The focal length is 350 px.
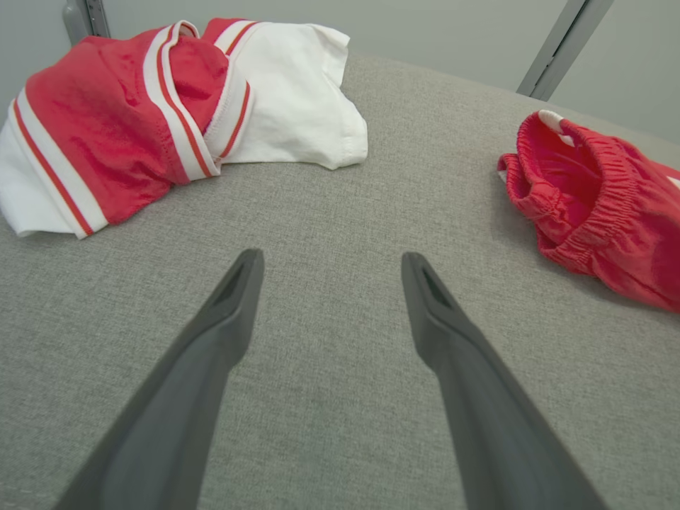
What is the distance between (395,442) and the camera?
6.29 inches

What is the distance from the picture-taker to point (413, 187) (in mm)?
247

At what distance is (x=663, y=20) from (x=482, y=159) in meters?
0.701

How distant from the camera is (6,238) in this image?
0.558 feet

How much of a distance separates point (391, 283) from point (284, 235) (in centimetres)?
6.8

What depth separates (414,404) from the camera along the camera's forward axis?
16.8 centimetres

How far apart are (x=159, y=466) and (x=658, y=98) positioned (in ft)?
3.417

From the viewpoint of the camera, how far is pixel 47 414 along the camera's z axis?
138 mm

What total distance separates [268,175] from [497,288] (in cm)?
16.1

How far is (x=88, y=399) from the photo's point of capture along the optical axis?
14.3 cm

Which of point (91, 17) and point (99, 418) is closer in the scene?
point (99, 418)

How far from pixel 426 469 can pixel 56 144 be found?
0.796 feet

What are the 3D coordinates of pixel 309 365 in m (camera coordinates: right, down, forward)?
(-0.015, 0.054, 0.168)

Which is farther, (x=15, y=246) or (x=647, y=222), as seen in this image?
(x=647, y=222)

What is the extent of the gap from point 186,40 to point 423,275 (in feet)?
0.715

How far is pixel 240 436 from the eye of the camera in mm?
149

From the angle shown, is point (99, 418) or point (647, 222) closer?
point (99, 418)

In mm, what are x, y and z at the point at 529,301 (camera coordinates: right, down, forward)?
(113, 27, 210)

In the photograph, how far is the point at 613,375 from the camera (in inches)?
7.66

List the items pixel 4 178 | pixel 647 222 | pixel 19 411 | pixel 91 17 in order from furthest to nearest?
pixel 91 17 → pixel 647 222 → pixel 4 178 → pixel 19 411

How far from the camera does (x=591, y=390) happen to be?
18.8 cm

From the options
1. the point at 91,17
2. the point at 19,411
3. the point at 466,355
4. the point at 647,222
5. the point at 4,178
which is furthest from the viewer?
the point at 91,17

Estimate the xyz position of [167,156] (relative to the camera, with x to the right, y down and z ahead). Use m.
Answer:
(-0.095, -0.055, 0.182)
